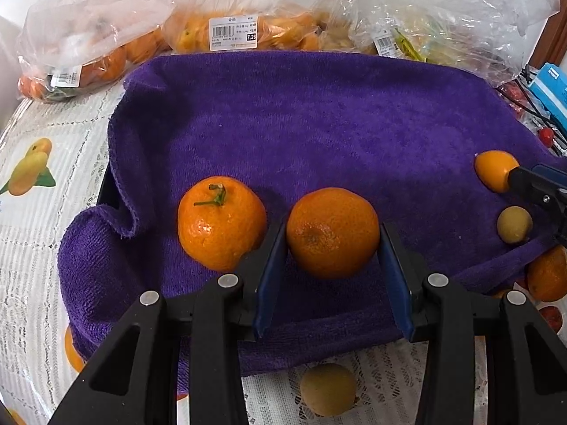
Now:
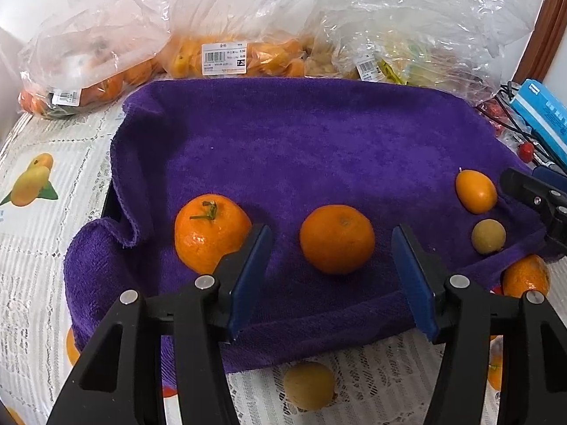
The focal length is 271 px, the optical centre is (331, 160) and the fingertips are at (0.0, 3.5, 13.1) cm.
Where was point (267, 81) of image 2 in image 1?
[279, 54]
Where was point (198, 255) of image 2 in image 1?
[204, 247]
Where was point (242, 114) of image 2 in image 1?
[252, 89]
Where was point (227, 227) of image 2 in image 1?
[237, 213]
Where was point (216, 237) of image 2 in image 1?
[224, 226]
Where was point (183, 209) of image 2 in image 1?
[187, 194]
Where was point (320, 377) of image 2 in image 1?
[340, 381]
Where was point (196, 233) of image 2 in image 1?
[202, 222]
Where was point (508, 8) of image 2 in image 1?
out of view
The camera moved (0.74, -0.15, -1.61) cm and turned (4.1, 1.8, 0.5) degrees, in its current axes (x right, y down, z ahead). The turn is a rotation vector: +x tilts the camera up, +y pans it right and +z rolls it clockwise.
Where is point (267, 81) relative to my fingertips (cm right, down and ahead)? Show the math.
In image 1: (279, 54)
Lens distortion: small
With the camera's turn undone = (279, 54) rotated by (-4.1, -1.8, -0.5) degrees = (271, 76)
Disparity in y = 76 - 81 = -5 px, too small to triangulate
Depth ~ 23.4 cm
Right of the camera ~ -5.9 cm
Down from the camera ~ -7.2 cm
From the fingertips = (right, down, depth) - fingertips = (-5.9, -7.2, 23.4) - (0.0, 3.5, 13.1) = (-5.9, -10.7, 10.3) cm
Between the fingers? no
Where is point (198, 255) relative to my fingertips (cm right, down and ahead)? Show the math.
In image 1: (204, 247)
Lens distortion: too large to triangulate
Depth ~ 11.2 cm
Right of the camera ~ -6.3 cm
Down from the camera ~ 4.5 cm
From the fingertips = (right, down, depth) - fingertips = (-6.3, 4.5, 11.2) - (0.0, 3.5, 13.1) = (-6.3, 1.0, -1.9) cm
Between the fingers? no
